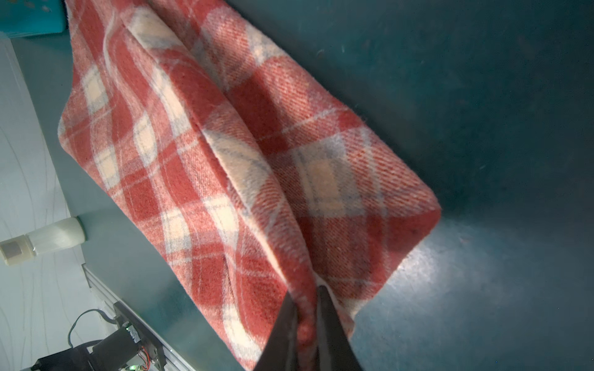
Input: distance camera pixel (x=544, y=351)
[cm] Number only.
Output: 10.5
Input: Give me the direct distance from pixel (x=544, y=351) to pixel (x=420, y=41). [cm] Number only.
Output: 15.9
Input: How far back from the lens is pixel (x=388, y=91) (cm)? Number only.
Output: 11.4
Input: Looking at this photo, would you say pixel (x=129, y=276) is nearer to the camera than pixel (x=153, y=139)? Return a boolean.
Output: False
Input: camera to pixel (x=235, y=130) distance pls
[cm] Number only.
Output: 11.8
